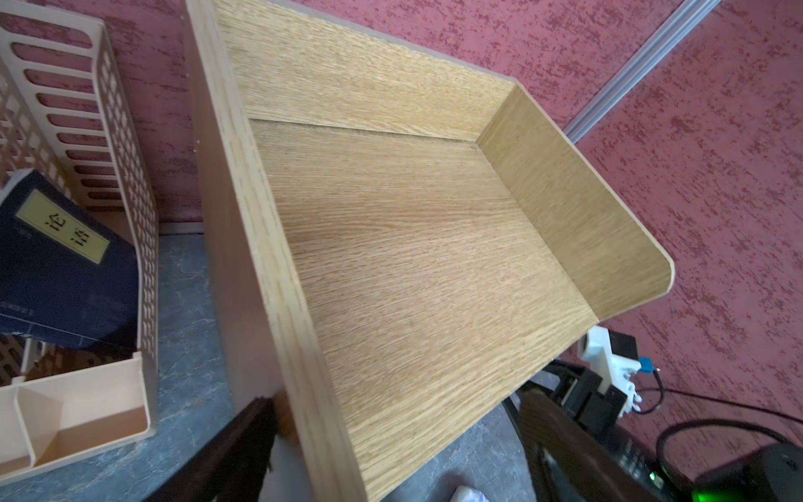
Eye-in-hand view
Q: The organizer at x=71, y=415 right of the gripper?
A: No.
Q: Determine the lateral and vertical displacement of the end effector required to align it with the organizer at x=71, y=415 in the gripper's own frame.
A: Left: 359 mm and down: 205 mm.
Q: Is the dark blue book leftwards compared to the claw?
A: Yes.
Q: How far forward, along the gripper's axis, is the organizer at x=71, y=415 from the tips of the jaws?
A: Roughly 136 mm.
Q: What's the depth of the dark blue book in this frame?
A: Roughly 297 mm.
